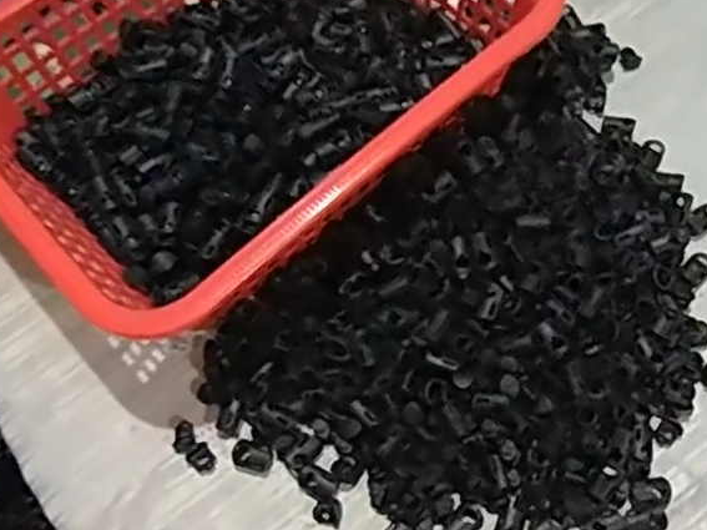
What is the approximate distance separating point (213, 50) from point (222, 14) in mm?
37

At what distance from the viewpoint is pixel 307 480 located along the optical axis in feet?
1.311

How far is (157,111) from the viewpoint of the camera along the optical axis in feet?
1.549

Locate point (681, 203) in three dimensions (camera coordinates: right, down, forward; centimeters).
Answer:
(19.0, -3.5, 45.2)

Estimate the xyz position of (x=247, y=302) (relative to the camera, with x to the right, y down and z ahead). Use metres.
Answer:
(-0.056, 0.021, 0.437)

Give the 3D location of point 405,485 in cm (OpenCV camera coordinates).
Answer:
(2.6, 10.8, 38.3)

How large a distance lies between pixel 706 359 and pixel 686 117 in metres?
0.160

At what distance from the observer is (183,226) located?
436 mm

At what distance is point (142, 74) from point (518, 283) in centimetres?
25.0

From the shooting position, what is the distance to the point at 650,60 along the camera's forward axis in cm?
51.2

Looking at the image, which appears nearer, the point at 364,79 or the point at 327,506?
the point at 327,506

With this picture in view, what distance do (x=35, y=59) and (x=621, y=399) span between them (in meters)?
0.372

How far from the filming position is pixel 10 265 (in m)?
0.467

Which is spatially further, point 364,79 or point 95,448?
point 364,79

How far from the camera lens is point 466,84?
1.323ft

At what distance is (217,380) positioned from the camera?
426 mm

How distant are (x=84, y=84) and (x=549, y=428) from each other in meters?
0.335

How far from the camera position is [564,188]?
1.415 feet

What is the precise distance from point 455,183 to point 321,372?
12.3 cm

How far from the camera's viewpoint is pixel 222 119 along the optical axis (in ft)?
1.549
